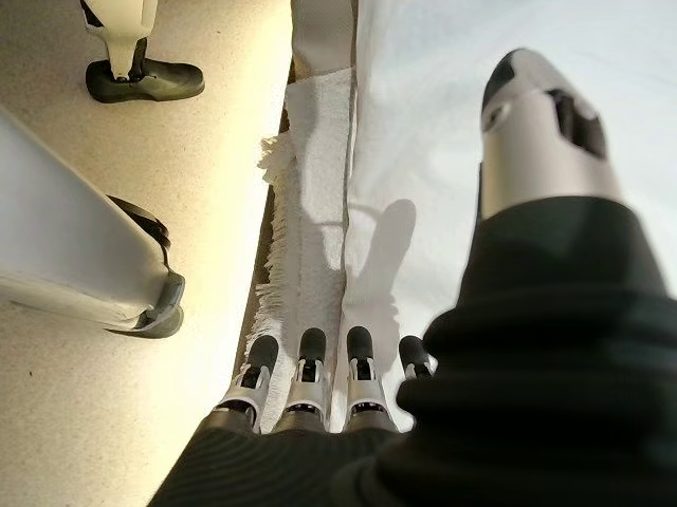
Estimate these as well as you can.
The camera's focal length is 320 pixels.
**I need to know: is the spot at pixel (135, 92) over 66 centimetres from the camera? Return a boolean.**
false

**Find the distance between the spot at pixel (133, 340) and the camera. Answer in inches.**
17.6

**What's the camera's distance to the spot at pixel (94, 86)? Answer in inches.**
19.4

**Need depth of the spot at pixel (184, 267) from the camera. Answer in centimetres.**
48.3

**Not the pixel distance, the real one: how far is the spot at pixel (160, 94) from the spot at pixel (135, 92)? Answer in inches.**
1.4

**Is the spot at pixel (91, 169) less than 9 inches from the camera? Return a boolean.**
false

